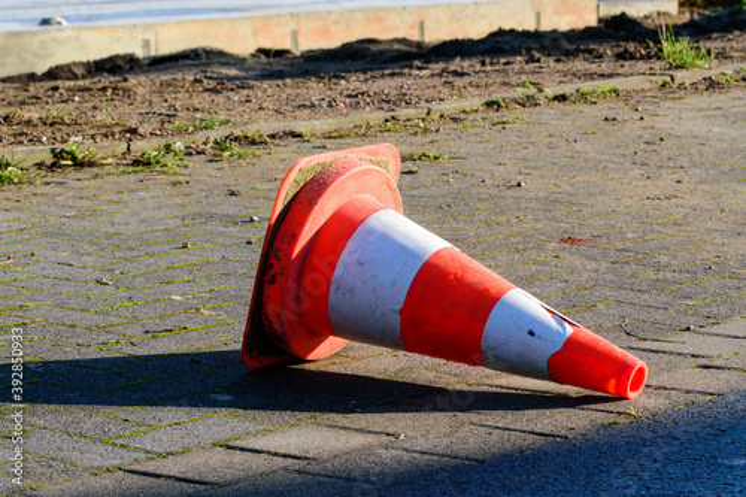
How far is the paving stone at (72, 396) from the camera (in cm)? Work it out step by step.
Opposite edges: (23, 396), (122, 401)
Real span ≈ 32.4 cm
Span in the image = √((122 - 23)² + (401 - 396)²) = 99 px
Focal length ≈ 1890 px
Depth = focal length · real span / span in the image = 1890 · 32.4 / 99 = 618.5 cm
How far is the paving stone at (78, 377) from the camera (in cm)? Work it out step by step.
Opposite edges: (26, 366), (125, 383)
Real span ≈ 34.8 cm
Span in the image = √((125 - 26)² + (383 - 366)²) = 100 px
Depth = focal length · real span / span in the image = 1890 · 34.8 / 100 = 657.7 cm
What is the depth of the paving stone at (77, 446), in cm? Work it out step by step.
Opposite edges: (28, 433), (141, 459)
Real span ≈ 33.2 cm
Span in the image = √((141 - 28)² + (459 - 433)²) = 116 px
Depth = focal length · real span / span in the image = 1890 · 33.2 / 116 = 540.9 cm
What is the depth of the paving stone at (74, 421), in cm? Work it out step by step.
Opposite edges: (25, 409), (136, 430)
Real span ≈ 34.6 cm
Span in the image = √((136 - 25)² + (430 - 409)²) = 113 px
Depth = focal length · real span / span in the image = 1890 · 34.6 / 113 = 578.7 cm
